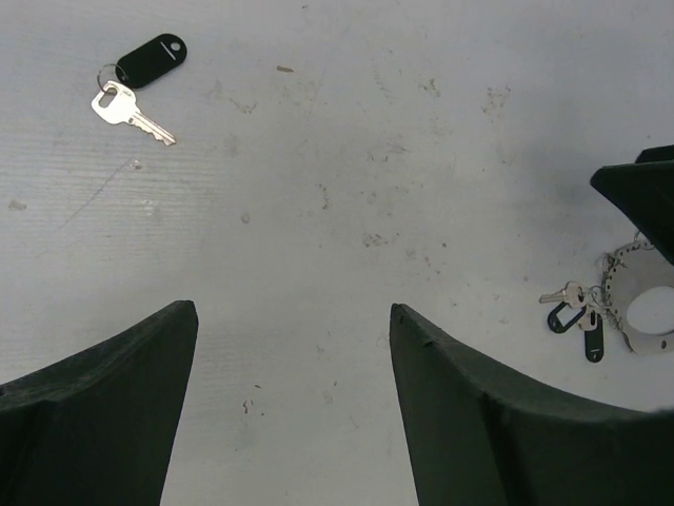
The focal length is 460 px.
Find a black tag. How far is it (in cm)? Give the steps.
Location: (159, 55)
Edges: (119, 80), (182, 42)
Size in the image = √((182 − 119)² + (80 − 42)²) = 74 px
Actual size ≈ 4.8 cm
Depth = focal length × actual size / size in the image = 460 × 4.8 / 74 = 29.8 cm
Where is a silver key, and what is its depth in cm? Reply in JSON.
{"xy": [121, 111], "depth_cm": 28.4}
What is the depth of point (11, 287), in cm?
26.3
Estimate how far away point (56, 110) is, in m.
0.271
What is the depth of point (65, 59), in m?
0.272
